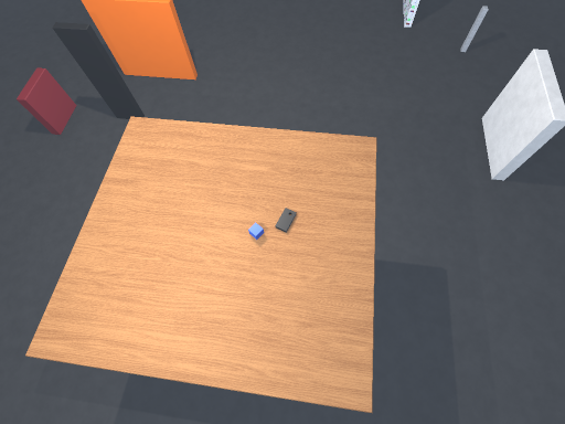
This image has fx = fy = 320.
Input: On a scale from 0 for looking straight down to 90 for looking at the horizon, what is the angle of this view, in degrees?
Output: 26
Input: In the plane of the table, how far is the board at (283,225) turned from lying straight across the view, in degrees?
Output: 63
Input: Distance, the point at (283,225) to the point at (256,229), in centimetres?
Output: 8.8
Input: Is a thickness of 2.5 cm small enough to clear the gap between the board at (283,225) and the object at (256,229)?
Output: yes
